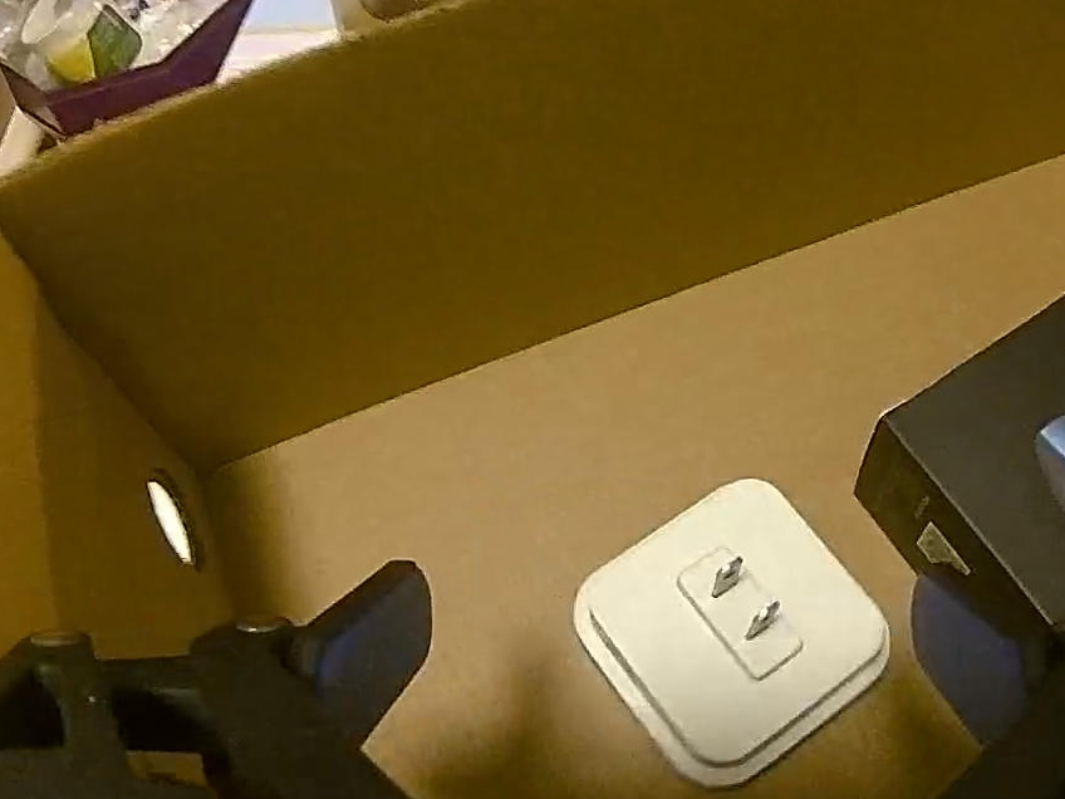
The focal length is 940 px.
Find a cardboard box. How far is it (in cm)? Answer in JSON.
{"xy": [573, 79], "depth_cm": 19.5}
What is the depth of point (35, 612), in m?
0.116
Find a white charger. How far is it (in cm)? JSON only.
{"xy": [730, 662], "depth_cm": 19.9}
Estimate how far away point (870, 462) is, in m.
0.230
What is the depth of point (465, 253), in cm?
22.5
